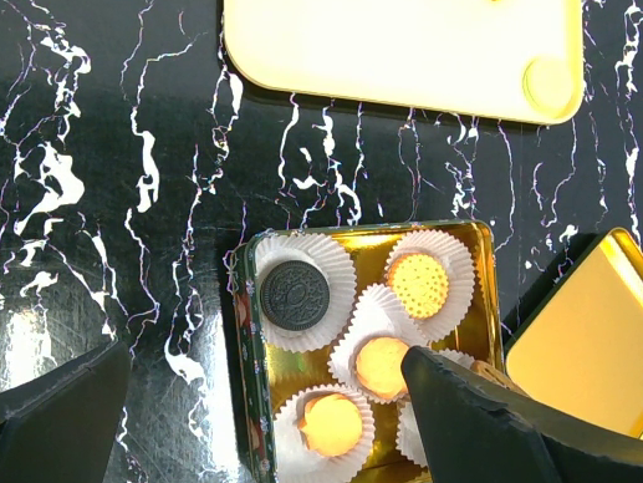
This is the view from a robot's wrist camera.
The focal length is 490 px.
Input: Relative to the gripper in the camera image, which side does the orange cookie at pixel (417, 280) occupy, left or right?
Output: Right
Input: If the orange cookie slid straight toward the gripper, which way would it move across this image, left or right?
Output: Left
